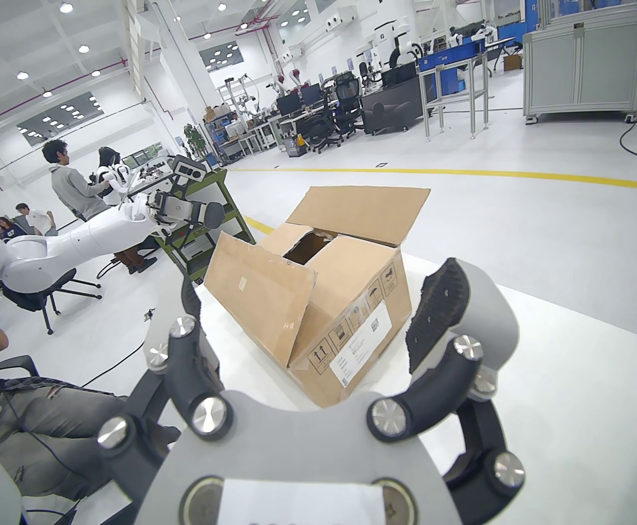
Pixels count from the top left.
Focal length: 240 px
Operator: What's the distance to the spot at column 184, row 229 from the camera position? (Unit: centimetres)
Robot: Maybe 193.8 cm.
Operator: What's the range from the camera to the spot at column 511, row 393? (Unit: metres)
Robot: The camera is 0.289 m from the spot at column 511, row 393.
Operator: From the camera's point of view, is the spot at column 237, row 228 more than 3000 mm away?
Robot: Nope.
